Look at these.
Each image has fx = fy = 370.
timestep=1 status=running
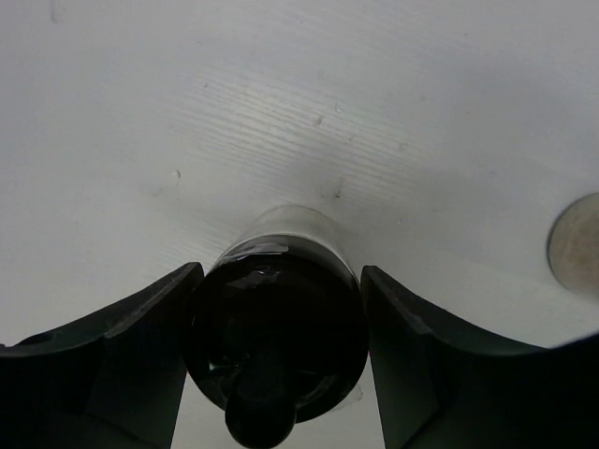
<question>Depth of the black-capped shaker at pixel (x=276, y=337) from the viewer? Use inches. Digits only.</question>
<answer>4.1</answer>
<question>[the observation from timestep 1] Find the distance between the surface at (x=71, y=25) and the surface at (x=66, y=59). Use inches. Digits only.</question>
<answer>0.7</answer>
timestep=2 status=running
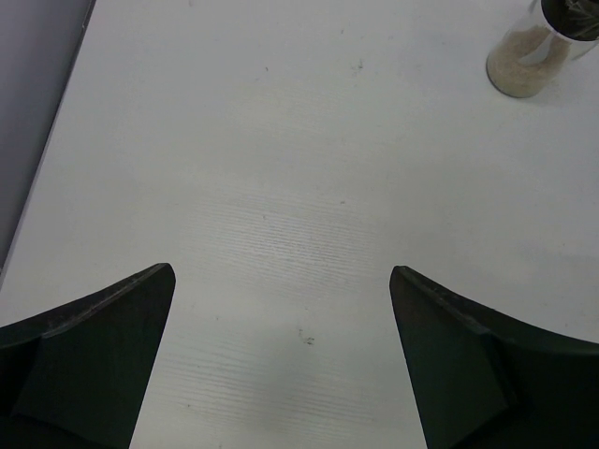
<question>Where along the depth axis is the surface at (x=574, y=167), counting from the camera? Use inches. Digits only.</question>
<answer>13.8</answer>
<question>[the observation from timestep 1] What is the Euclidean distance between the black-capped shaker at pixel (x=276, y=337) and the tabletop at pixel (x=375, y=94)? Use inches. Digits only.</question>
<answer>6.2</answer>
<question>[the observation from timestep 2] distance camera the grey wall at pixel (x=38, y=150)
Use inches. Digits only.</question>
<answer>14.8</answer>
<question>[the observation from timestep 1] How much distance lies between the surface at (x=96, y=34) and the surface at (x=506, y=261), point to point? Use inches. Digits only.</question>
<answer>10.9</answer>
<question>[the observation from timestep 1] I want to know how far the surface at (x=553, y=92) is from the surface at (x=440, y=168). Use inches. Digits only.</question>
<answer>2.9</answer>
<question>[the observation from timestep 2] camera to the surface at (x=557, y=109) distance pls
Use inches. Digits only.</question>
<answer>14.2</answer>
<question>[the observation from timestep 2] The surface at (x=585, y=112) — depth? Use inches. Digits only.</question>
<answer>14.2</answer>
